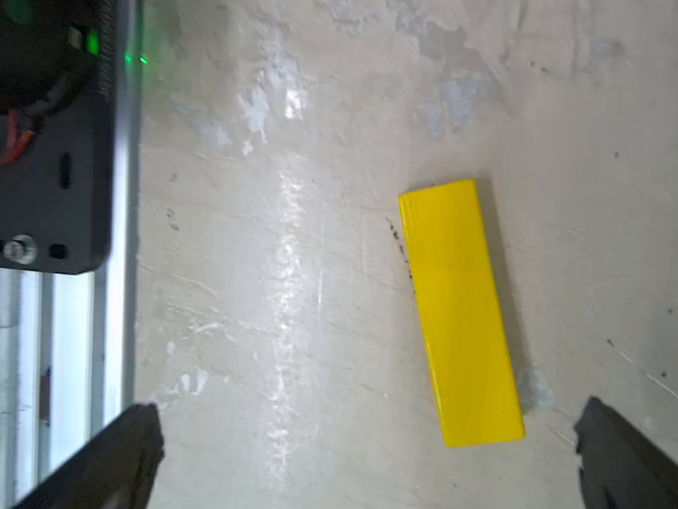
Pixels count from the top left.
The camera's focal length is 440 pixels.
Operator: How far left or right of the fingertips is the yellow block at (444, 229)? Roughly is fine.
Robot: 0.03 m to the right.
Operator: How far away along the pointing direction is the yellow block at (444, 229) from the gripper fingertips? Roughly is fine.
Robot: Approximately 0.08 m.
